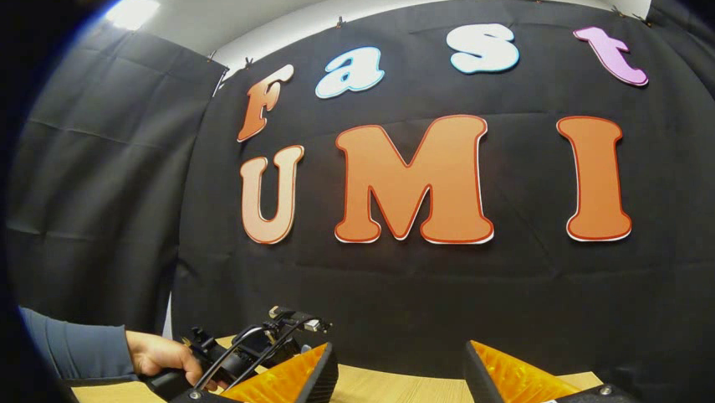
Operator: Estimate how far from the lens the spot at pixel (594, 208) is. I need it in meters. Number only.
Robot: 0.361
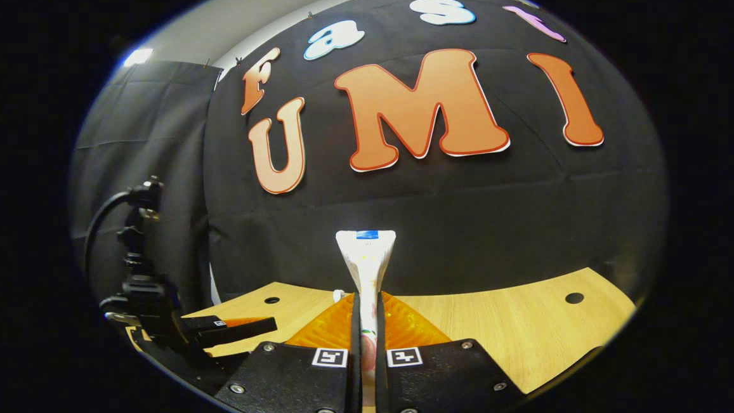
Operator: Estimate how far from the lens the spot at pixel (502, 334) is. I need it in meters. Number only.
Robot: 0.238
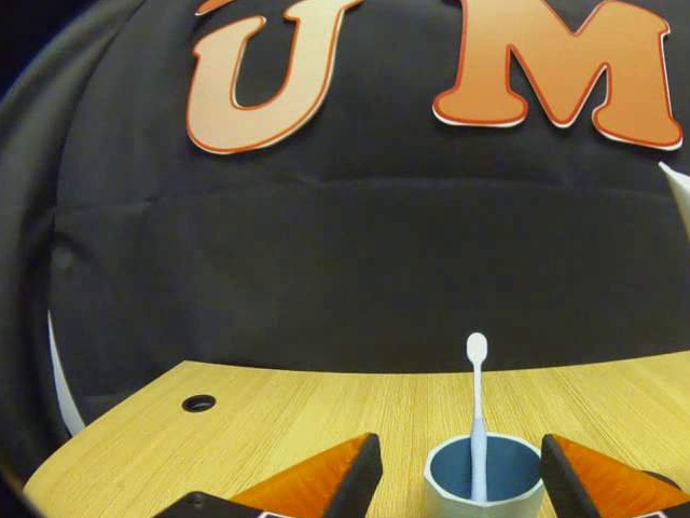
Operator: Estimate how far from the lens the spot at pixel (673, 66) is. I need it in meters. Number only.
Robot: 0.309
